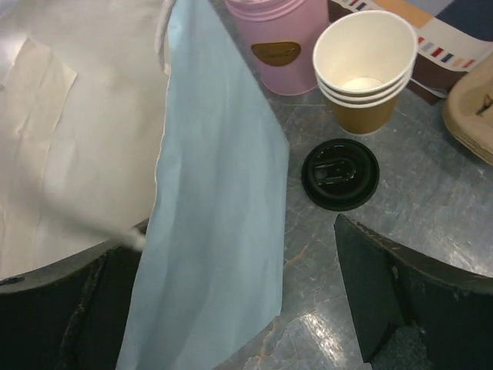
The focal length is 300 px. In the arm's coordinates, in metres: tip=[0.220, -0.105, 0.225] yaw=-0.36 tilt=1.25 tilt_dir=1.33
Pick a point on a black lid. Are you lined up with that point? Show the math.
Black lid: pixel (341, 169)
Going straight down, the gripper lands at: (314, 264)
Gap right in the image ≈ 0.041 m
Gap up in the image ≈ 0.103 m
Image right, in the arm's axes = (cos(yaw), sin(yaw)) = (cos(-0.36), sin(-0.36)) = (0.936, -0.352)
Image up, in the arm's axes = (-sin(yaw), cos(yaw)) = (0.352, 0.936)
Move = gap right × image right + gap up × image up = 0.041 × (0.936, -0.352) + 0.103 × (0.352, 0.936) = (0.075, 0.082) m
Target = tip + move = (0.220, -0.105) + (0.075, 0.082) = (0.295, -0.023) m
Length of the move = √(0.075² + 0.082²) = 0.111 m
Lined up (within 0.02 m)? 0.111 ≥ 0.02, so no
